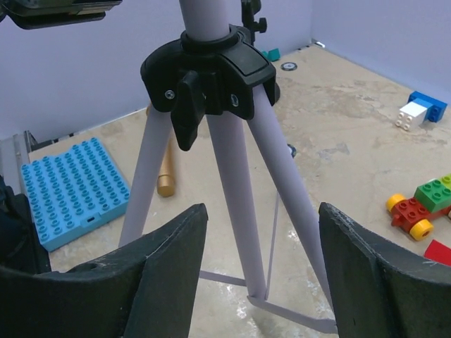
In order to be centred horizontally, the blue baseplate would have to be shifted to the right.
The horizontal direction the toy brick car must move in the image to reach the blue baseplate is left.
